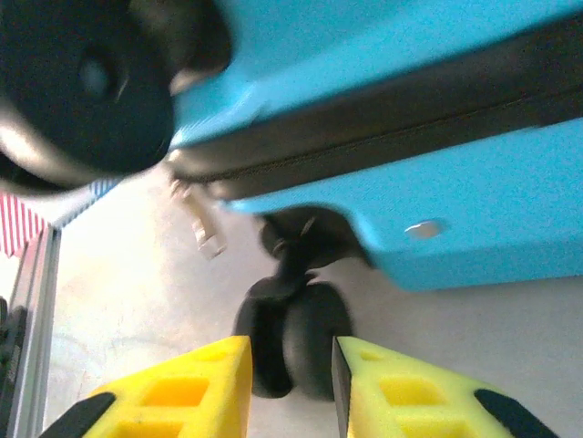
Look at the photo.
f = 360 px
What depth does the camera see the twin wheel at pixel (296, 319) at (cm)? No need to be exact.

~16 cm

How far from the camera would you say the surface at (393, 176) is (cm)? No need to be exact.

~12 cm

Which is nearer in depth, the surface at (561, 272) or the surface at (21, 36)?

The surface at (21, 36)

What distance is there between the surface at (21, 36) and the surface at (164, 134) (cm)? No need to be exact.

~4 cm

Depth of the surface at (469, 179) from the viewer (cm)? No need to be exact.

~12 cm

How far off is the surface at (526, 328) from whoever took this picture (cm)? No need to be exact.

~17 cm

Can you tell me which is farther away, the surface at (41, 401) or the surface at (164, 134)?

The surface at (41, 401)

